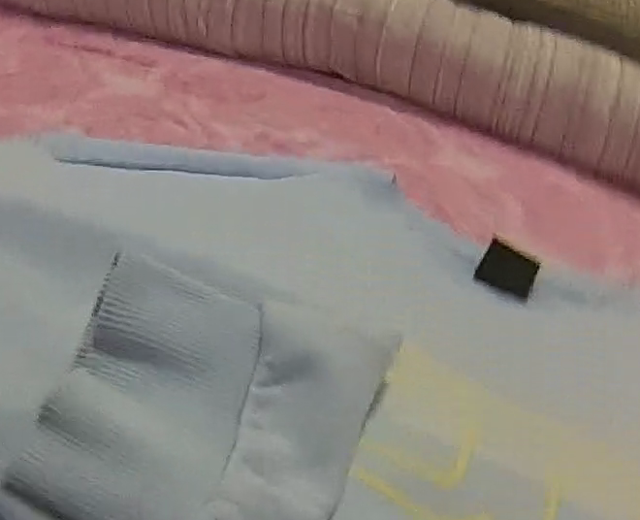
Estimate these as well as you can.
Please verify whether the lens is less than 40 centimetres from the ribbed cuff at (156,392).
yes
